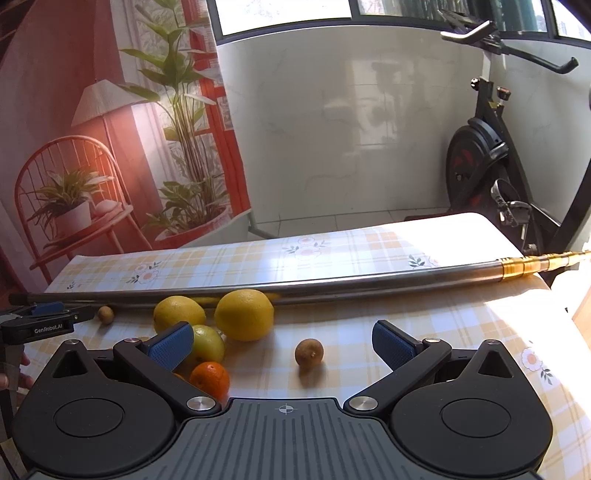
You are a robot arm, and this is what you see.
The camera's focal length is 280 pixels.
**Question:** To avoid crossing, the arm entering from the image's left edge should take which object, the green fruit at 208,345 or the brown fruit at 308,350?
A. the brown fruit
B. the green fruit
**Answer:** B

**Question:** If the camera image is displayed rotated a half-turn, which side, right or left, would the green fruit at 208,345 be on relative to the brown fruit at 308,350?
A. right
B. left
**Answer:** A

